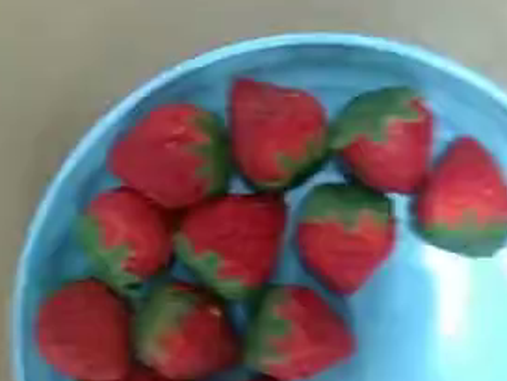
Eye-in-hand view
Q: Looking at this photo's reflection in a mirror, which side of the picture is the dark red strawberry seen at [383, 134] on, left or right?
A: Left.
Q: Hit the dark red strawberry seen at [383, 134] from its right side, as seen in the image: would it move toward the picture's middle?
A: Yes.
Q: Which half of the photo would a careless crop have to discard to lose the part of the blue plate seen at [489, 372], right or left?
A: Right.
